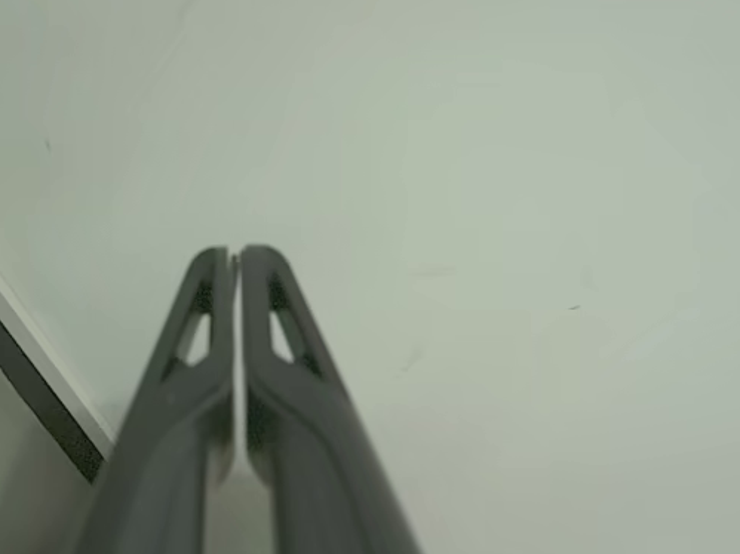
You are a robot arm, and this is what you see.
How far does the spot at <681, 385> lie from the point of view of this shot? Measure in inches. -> About 32.9 inches.
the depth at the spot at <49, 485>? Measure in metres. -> About 0.818 metres.
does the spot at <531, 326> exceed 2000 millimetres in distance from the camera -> No.
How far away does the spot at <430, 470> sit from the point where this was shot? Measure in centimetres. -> About 90.5 centimetres.
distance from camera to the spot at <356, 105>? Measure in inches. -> About 23.9 inches.
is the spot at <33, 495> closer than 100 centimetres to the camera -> Yes.
